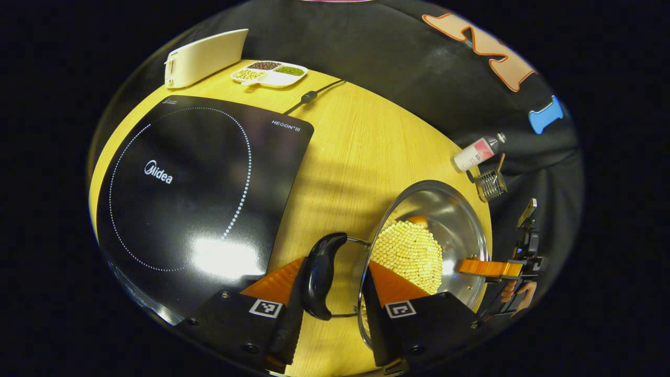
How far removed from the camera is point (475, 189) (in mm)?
406

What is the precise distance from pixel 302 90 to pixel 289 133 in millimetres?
197

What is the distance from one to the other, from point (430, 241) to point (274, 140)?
266mm

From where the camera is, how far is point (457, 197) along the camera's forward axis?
8.16 inches

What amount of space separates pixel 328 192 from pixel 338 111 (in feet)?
0.617

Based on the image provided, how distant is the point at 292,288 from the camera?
0.300 feet

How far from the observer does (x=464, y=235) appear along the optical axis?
21.9cm

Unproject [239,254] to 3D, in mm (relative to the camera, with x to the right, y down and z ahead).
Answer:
(-72, 54, 105)

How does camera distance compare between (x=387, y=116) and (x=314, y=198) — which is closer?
(x=314, y=198)

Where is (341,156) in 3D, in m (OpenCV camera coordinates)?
(0.009, -0.058, 0.236)

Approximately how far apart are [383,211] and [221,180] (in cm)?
20.2

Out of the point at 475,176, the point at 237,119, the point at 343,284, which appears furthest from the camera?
the point at 475,176

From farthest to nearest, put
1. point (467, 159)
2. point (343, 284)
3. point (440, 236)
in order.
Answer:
point (467, 159), point (440, 236), point (343, 284)

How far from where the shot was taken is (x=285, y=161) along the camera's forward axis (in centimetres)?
14.5

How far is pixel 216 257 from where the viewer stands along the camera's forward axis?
0.098 metres

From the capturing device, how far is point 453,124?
0.379 m

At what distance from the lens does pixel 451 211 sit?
219 mm

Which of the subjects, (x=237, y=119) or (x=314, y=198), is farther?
(x=314, y=198)

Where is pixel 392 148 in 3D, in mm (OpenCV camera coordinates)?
(109, -93, 293)

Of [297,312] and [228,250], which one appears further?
[228,250]

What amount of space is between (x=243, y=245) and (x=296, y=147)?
11.1cm

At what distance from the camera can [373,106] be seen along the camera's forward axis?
1.098ft

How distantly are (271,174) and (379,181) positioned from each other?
16.3 cm
